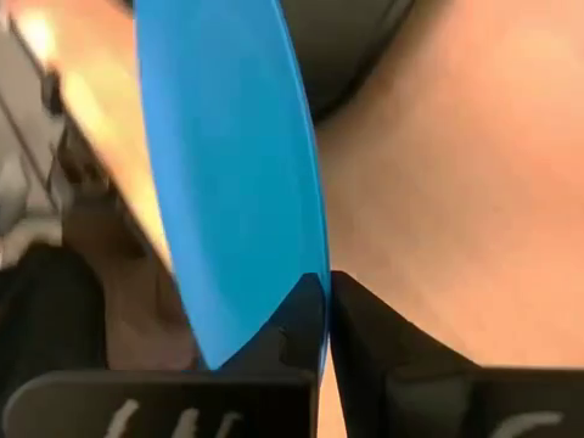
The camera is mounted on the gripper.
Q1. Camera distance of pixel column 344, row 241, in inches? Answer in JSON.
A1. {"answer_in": 10.4}

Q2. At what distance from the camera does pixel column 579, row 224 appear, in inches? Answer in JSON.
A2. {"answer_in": 7.3}

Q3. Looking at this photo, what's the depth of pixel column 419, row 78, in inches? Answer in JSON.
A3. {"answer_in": 8.9}

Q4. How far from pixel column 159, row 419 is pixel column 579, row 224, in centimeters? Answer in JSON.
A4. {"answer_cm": 21.1}

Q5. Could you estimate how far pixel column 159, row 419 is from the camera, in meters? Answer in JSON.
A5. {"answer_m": 0.035}

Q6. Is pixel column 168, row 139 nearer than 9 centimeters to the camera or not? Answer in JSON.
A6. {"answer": false}

